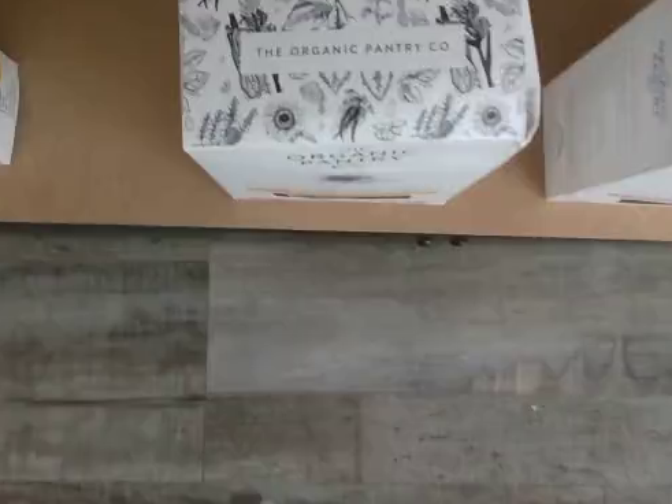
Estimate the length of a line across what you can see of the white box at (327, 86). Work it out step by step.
Real size ≈ 12.2 cm
Edges: (182, 84), (537, 90)
Apparent size = √((537 − 182)² + (90 − 84)²) = 355 px
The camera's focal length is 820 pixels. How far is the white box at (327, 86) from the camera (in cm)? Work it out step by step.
Depth = focal length × real size / apparent size = 820 × 12.2 / 355 = 28.2 cm
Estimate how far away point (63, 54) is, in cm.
47.0
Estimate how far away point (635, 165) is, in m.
0.331
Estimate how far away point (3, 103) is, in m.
0.442
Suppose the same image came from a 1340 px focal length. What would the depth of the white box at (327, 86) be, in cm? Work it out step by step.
Depth = focal length × real size / apparent size = 1340 × 12.2 / 355 = 46.1 cm
